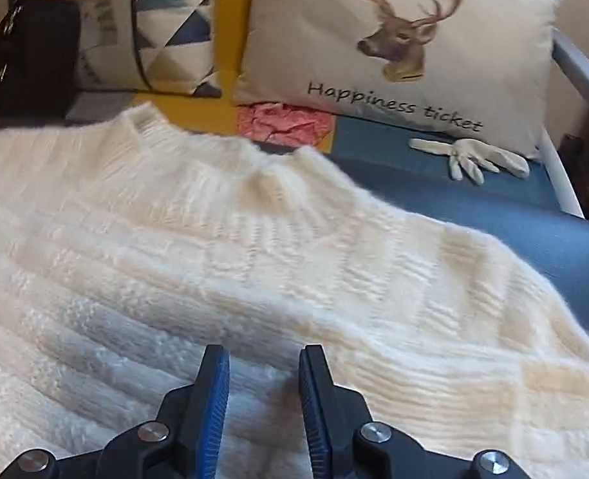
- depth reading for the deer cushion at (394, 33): 49.6 centimeters
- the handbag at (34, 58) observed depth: 49.9 centimeters
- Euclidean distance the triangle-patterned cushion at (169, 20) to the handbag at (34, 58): 23.7 centimeters
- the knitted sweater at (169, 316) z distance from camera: 13.8 centimeters
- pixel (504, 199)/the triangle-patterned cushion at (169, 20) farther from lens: The triangle-patterned cushion at (169, 20)
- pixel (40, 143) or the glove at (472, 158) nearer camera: Pixel (40, 143)
